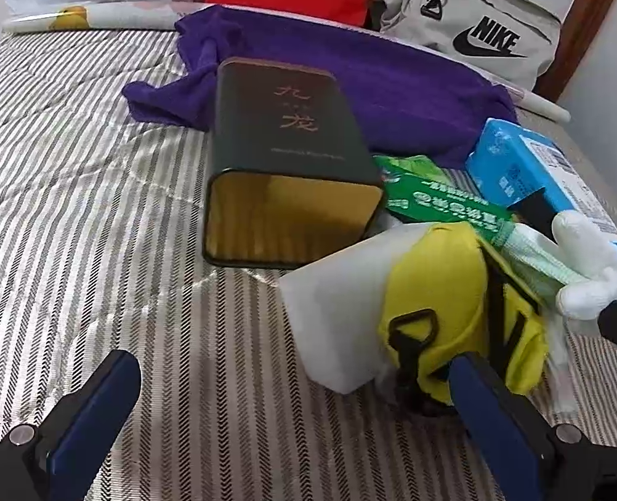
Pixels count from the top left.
> For this image, determine the depth of the dark tin near <284, 164>. Report lengths in cm. Reply in plain English.
Estimated at 15.4 centimetres.
> Pixel <402, 497> or the grey Nike bag near <474, 10>, farther from camera? Reply in plain English.
The grey Nike bag near <474, 10>, I'd say.
> Depth-wise, which is further back, the glove near <588, 268> or the purple towel near <363, 77>? Reply in plain English.
That would be the purple towel.
> What distance separates the yellow pouch near <449, 299> from the camera in cm? Reply in plain English.
Estimated at 13.1 centimetres.
> Need to know if pixel <92, 24> is further from the camera than the white foam block near <338, 305>. (Y/N)
Y
> For this image, is pixel <7, 68> less than 70 centimetres away from the camera? (Y/N)
Y
> Please tell me the depth of pixel <561, 100> as seen from the camera. Report lengths in cm. Reply in plain English.
About 67.3 centimetres from the camera.
> For pixel <190, 81> and pixel <219, 351>, how much farther from the camera is the first in cm? Reply in plain English.
The gap is 7.2 centimetres.
